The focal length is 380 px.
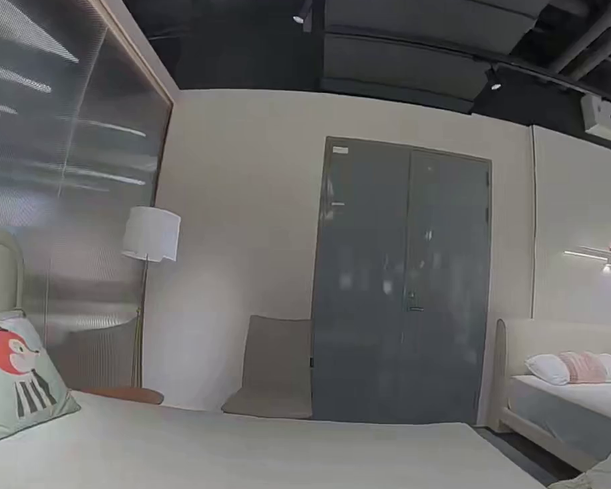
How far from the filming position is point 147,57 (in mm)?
2569

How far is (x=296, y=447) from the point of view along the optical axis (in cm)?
100.0

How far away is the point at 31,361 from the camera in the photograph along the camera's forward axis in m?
1.021

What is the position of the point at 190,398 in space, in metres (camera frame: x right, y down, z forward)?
(-0.938, 1.175, 2.755)

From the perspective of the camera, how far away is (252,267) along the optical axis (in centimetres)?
296.0

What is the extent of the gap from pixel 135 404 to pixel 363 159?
2513 millimetres

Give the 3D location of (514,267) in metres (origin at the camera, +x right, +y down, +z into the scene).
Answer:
(1.786, 0.148, 2.931)

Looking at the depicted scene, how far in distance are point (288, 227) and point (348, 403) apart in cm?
146.8

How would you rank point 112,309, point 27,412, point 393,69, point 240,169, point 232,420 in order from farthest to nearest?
point 240,169 > point 393,69 > point 112,309 > point 232,420 > point 27,412

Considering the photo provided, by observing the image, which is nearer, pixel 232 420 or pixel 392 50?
pixel 232 420

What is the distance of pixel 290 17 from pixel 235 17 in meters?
0.539

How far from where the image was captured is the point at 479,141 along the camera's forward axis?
313.9 cm

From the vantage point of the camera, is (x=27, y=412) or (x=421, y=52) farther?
(x=421, y=52)

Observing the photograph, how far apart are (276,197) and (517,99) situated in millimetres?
2516

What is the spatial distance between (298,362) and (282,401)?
11.81 inches

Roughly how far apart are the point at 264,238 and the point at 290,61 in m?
1.670

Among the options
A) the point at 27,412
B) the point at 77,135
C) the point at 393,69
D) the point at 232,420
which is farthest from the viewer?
the point at 393,69

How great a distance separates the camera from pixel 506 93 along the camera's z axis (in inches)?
126.94

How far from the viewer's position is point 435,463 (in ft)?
2.902

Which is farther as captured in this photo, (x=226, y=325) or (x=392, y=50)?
(x=226, y=325)

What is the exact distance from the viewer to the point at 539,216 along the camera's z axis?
117.05 inches

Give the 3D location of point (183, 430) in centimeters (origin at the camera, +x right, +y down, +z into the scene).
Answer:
(-40.1, 56.7, 106.7)

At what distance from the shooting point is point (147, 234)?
7.366ft
